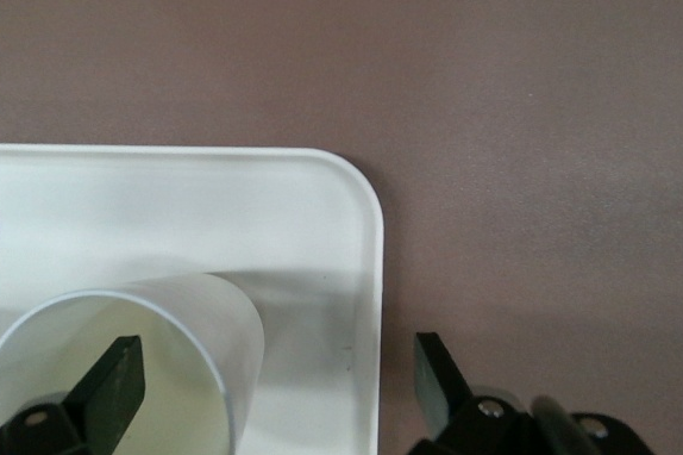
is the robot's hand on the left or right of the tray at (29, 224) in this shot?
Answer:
Right.
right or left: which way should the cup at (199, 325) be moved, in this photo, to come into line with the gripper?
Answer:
Right.
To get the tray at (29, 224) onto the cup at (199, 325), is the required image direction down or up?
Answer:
Down.
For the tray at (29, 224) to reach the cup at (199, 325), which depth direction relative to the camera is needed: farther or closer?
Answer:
Closer.
